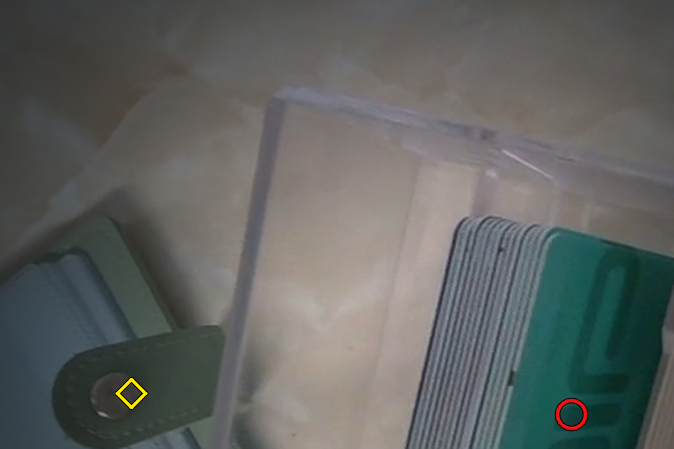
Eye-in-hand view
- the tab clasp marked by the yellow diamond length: 0.039m
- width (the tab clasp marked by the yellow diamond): 0.022m
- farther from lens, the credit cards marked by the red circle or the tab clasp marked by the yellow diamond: the tab clasp
